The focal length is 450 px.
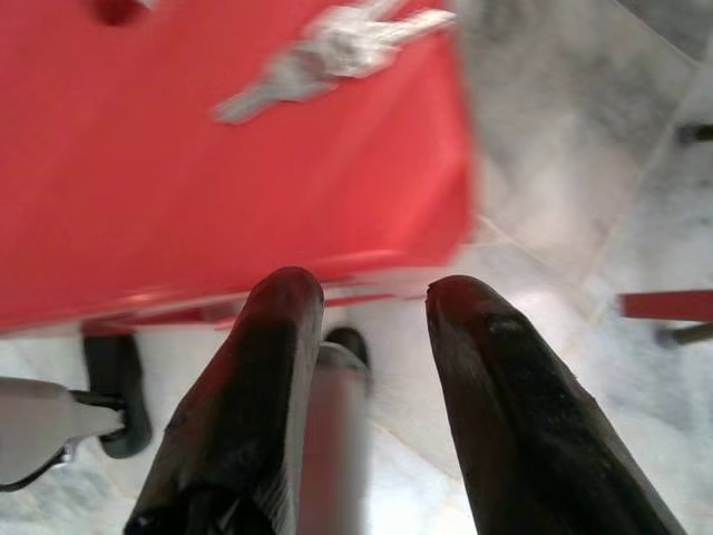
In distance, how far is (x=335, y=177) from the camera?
17.1 cm

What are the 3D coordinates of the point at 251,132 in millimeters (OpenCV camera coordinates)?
(-39, -49, 171)

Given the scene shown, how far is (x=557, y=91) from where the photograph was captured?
0.630 m

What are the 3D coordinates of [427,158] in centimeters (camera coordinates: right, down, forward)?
(2.7, -3.9, 17.3)

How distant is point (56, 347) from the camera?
653mm

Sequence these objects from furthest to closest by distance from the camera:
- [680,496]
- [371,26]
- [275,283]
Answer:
[680,496]
[371,26]
[275,283]

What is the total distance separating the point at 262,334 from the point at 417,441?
61.0cm

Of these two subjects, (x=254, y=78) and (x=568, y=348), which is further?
(x=568, y=348)

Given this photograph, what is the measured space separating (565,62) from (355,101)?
587 mm

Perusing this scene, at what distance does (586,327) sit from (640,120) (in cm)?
29.6

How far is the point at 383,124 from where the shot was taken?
0.560 ft

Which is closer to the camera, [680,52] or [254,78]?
[254,78]

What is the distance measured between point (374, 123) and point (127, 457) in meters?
0.643

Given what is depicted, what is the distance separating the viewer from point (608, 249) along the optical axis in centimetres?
62.3

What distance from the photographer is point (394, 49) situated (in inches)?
6.67

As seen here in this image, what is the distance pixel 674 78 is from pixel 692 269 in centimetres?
26.5

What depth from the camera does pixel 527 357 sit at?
64 millimetres

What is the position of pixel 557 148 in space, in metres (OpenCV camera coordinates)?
(0.281, -0.156, 0.629)

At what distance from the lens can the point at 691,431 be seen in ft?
2.016

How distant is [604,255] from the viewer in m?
0.623

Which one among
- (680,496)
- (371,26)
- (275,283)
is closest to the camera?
(275,283)

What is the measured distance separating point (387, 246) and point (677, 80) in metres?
0.674

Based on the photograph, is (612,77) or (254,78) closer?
(254,78)
